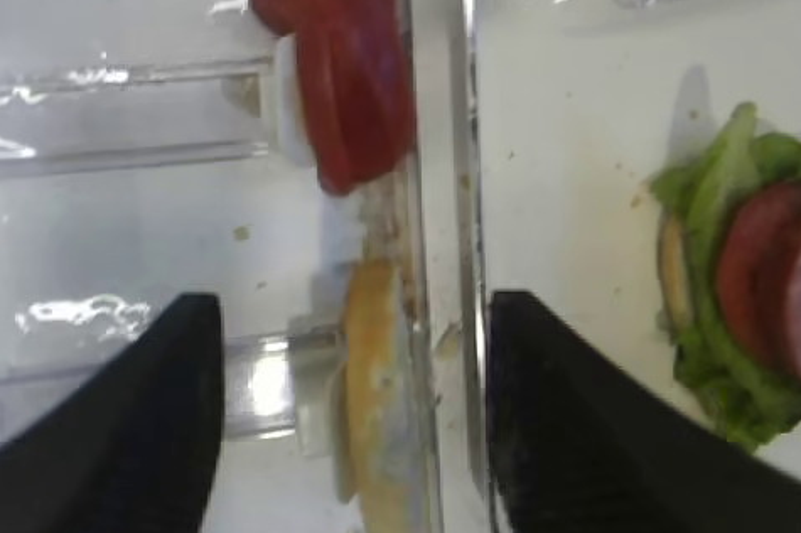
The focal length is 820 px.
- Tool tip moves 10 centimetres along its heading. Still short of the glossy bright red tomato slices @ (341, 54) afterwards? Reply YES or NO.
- YES.
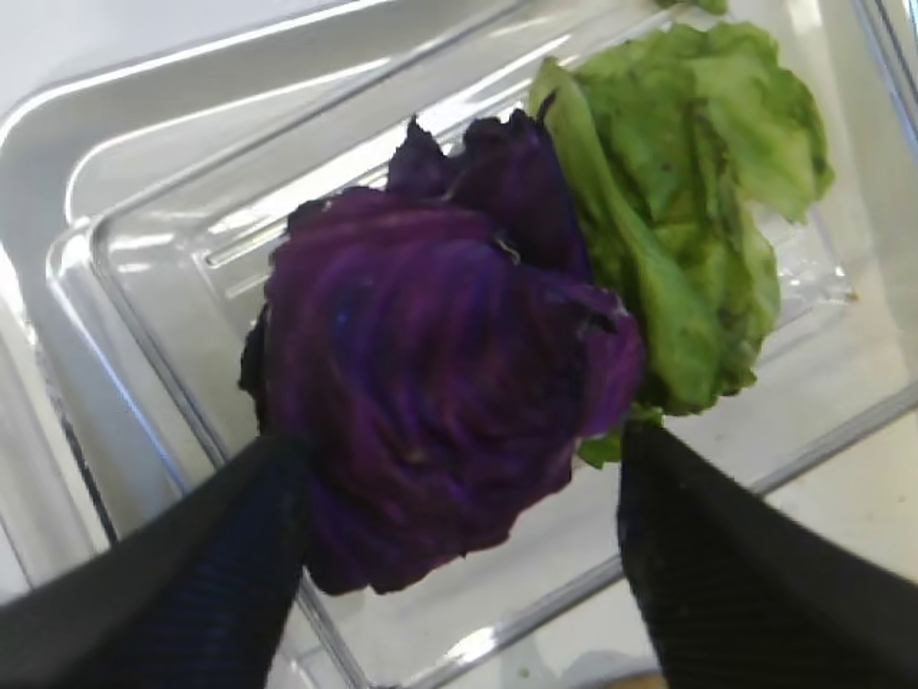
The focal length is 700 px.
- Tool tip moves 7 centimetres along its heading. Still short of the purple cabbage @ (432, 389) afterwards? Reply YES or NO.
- NO.
